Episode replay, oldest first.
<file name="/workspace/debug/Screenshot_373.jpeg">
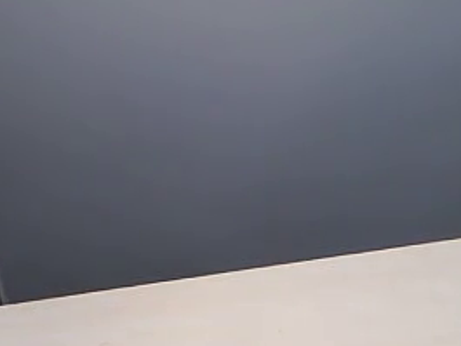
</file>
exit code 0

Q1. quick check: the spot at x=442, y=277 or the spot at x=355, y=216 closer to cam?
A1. In the comparison between the spot at x=442, y=277 and the spot at x=355, y=216, the closer to the camera is the spot at x=442, y=277.

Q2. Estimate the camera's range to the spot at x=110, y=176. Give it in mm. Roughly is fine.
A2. From where the picture was taken, the spot at x=110, y=176 is about 1079 mm away.

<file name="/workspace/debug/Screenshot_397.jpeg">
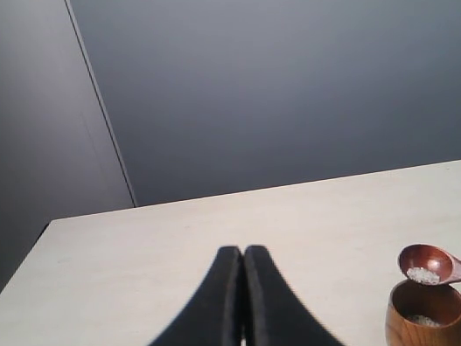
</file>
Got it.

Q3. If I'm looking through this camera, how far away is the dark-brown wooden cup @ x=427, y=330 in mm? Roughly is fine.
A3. The distance from the camera to the dark-brown wooden cup @ x=427, y=330 is 380 mm.

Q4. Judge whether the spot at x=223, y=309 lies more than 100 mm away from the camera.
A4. No

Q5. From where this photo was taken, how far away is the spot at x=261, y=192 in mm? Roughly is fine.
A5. Along the camera's viewing axis, the spot at x=261, y=192 is 805 mm out.

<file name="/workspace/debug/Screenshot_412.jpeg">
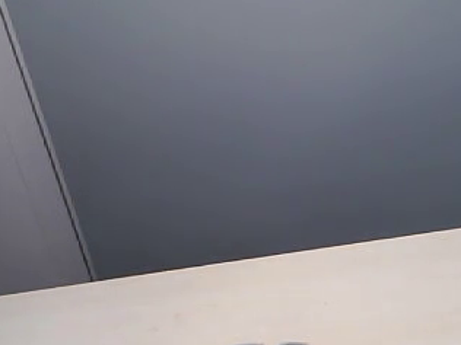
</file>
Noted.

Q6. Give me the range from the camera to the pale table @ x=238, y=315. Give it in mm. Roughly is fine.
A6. The pale table @ x=238, y=315 sits 711 mm from the camera.

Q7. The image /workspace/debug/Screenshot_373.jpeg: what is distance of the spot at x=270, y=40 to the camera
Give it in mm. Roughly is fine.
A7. The spot at x=270, y=40 sits 1002 mm from the camera.

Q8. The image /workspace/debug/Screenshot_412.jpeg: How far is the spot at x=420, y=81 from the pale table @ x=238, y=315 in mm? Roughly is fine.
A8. Between the spot at x=420, y=81 and the pale table @ x=238, y=315, the distance is 470 mm.

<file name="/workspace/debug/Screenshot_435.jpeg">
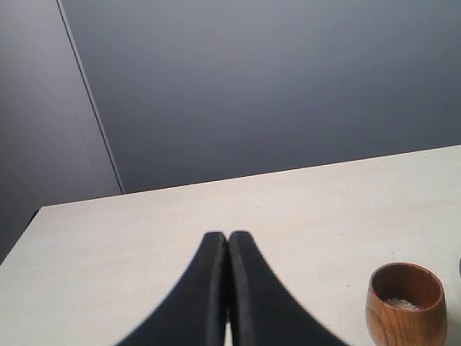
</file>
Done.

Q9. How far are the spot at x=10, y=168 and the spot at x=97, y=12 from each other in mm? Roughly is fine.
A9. The estimated distance from the spot at x=97, y=12 to the spot at x=10, y=168 is 506 mm.

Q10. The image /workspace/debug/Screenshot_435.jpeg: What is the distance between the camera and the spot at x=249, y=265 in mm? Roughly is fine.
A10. Relative to the camera, the spot at x=249, y=265 sits at a depth of 96 mm.

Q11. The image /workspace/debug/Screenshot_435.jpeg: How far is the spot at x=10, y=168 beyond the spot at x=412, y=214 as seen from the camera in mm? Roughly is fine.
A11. The front-to-back separation from the spot at x=412, y=214 back to the spot at x=10, y=168 is 507 mm.

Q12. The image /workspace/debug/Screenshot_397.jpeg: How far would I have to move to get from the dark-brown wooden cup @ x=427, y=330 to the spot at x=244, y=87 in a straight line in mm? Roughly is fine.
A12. The actual distance between the dark-brown wooden cup @ x=427, y=330 and the spot at x=244, y=87 is close to 724 mm.

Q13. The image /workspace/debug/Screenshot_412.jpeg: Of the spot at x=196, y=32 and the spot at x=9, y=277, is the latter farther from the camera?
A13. Yes

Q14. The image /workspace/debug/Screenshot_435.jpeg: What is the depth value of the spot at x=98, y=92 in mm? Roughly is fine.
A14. The range from the camera to the spot at x=98, y=92 is 1023 mm.

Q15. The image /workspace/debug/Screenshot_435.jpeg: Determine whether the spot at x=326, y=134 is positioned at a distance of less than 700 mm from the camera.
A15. No

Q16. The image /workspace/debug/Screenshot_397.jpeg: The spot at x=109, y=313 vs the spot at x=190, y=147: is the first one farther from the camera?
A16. No

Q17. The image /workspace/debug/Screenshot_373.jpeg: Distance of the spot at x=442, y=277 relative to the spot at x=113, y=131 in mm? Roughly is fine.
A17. The segment joining the spot at x=113, y=131 and the spot at x=442, y=277 has a length of 471 mm.

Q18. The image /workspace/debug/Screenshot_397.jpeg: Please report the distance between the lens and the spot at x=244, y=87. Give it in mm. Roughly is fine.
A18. The range from the camera to the spot at x=244, y=87 is 1005 mm.

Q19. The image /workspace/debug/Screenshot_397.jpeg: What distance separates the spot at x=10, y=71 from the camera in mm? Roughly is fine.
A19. The estimated depth of the spot at x=10, y=71 from the camera is 1016 mm.

